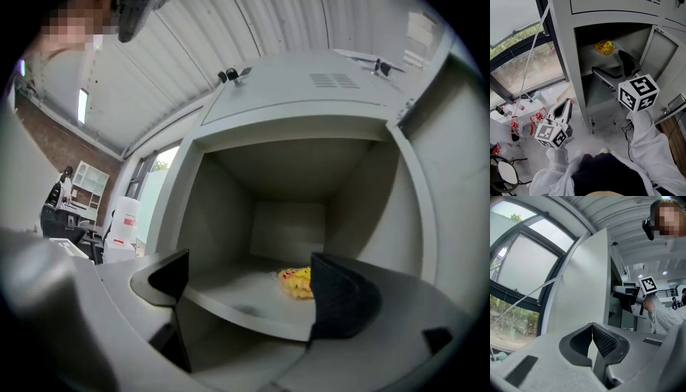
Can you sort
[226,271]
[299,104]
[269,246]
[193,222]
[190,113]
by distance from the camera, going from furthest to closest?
[190,113]
[269,246]
[226,271]
[193,222]
[299,104]

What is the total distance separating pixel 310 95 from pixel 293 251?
45.8 centimetres

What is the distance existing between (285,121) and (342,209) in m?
0.265

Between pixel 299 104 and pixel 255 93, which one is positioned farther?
pixel 255 93

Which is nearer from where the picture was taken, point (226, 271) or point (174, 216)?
point (174, 216)

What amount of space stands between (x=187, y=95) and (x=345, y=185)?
76.10 inches

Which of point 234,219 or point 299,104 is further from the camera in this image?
point 234,219

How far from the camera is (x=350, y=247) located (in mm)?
175

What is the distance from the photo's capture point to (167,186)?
0.447ft

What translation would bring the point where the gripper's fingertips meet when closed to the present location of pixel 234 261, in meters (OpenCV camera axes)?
(-0.034, 0.154, 0.228)

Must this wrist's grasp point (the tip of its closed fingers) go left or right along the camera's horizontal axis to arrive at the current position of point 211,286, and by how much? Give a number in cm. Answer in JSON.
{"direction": "left", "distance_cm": 5.0}

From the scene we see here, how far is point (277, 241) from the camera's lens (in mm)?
434

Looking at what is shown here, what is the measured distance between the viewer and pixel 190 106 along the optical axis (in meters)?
1.260

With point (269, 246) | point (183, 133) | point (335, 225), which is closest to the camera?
point (335, 225)

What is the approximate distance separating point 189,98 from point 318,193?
6.229 ft

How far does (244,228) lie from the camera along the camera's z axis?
0.400 metres

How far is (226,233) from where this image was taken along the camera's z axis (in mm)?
293

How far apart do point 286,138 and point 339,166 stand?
0.130 m

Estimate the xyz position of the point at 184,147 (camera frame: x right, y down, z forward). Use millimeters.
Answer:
(-97, -74, 156)

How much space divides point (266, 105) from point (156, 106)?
2160mm

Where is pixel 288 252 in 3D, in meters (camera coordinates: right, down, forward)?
(0.156, 0.220, 0.405)

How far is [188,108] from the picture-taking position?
1285 mm

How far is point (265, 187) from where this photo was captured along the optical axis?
35.1cm

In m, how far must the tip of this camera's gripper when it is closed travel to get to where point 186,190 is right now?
0.103

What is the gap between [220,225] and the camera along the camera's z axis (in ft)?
0.892

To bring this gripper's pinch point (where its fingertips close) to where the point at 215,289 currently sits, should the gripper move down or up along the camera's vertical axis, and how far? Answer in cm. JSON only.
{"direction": "down", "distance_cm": 9.1}

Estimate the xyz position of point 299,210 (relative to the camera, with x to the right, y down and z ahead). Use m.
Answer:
(0.210, 0.061, 0.439)
